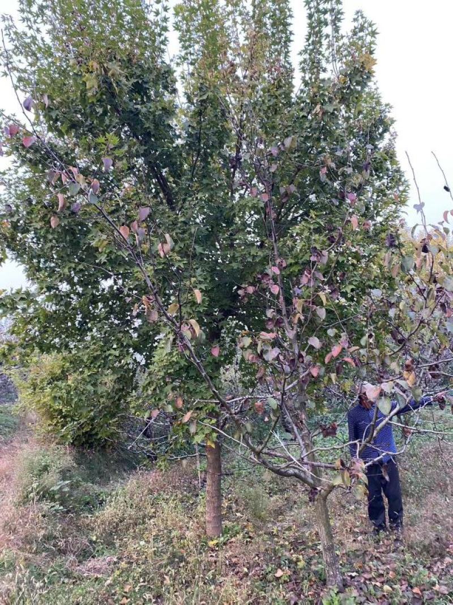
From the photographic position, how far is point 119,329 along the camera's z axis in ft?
11.1

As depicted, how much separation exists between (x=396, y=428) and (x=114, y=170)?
24.2 feet

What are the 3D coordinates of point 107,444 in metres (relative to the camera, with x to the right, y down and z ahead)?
(-2.47, 2.95, 7.15)

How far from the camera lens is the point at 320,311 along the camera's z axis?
2.02 meters

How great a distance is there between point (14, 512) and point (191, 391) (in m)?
3.14

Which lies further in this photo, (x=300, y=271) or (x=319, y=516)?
(x=300, y=271)

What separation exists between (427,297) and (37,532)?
481cm

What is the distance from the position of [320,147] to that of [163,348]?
252cm

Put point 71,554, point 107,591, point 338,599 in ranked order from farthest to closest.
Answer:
point 71,554 → point 107,591 → point 338,599

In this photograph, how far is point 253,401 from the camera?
2664 millimetres

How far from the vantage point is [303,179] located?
12.2 ft

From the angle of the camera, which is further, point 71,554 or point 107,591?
point 71,554

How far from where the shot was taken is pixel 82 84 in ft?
10.2

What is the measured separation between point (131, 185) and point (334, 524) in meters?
4.44

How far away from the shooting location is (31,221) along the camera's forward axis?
3174mm

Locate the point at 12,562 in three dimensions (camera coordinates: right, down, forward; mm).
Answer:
(-2217, 2693, 3580)

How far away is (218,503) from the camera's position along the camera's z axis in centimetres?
423

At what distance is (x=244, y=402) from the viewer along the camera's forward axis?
264cm

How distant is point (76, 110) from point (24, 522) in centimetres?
470

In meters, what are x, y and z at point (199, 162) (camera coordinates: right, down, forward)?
(-0.31, -1.55, 3.84)

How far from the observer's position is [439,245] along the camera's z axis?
1.72 metres

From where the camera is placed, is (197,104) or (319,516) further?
(197,104)

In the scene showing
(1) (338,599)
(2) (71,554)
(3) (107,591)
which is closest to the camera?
(1) (338,599)
